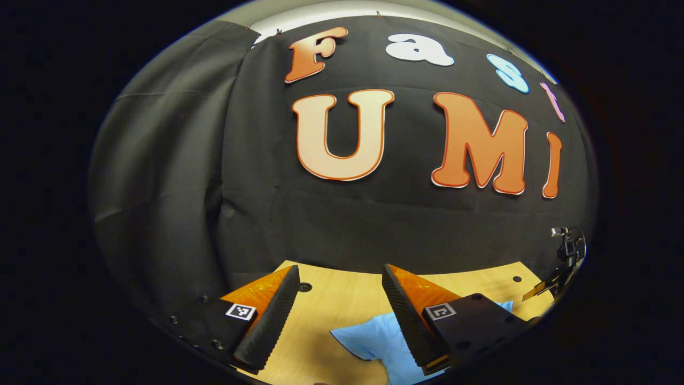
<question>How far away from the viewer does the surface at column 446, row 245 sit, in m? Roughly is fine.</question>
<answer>0.47 m</answer>
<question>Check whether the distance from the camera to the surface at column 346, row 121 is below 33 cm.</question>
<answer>no</answer>
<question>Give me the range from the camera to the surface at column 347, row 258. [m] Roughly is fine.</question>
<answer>0.60 m</answer>
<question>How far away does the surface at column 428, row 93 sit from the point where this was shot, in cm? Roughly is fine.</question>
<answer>36 cm</answer>
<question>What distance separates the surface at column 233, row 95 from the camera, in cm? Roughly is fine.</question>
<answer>47 cm</answer>
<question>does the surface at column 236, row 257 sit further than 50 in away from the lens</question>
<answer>no</answer>
